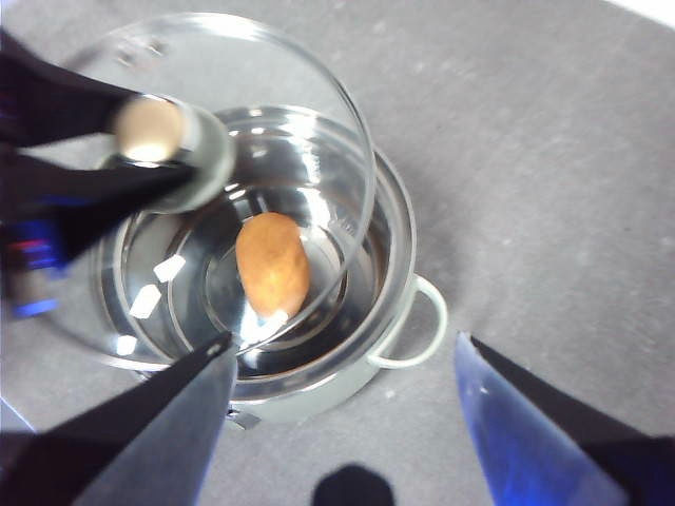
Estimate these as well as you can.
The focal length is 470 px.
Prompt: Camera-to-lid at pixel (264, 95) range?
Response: 56.5 cm, roughly.

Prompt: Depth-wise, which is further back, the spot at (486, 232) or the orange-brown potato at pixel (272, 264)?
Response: The spot at (486, 232), I'd say.

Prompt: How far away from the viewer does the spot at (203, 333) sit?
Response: It's about 39.8 cm away.

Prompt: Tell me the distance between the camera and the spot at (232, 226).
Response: Somewhere near 43.3 cm.

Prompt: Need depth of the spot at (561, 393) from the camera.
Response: Approximately 9.6 cm.

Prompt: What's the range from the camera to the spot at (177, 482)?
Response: Approximately 9.5 cm.

